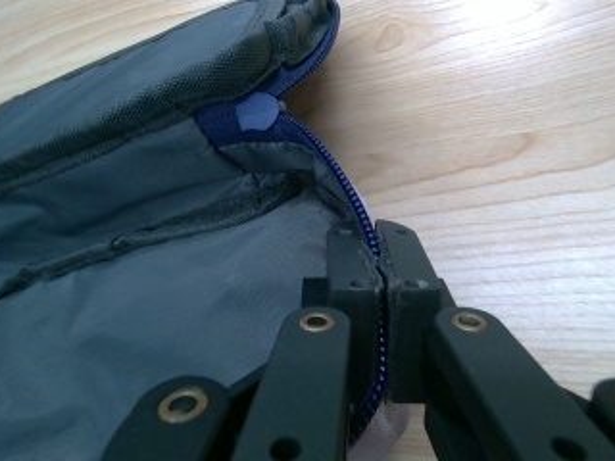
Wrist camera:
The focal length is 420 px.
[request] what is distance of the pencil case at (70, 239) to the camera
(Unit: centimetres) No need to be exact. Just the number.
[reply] 18
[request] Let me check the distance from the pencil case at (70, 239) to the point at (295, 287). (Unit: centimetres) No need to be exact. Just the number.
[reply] 11
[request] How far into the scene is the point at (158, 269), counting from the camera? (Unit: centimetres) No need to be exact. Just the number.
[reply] 17
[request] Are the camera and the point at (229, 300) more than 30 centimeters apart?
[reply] nope
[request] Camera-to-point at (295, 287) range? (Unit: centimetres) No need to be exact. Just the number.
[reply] 13
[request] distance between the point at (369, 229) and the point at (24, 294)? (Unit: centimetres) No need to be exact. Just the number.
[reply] 17
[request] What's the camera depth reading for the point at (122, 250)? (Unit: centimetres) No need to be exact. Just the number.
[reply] 18
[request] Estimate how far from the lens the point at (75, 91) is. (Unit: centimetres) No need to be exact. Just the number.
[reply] 17
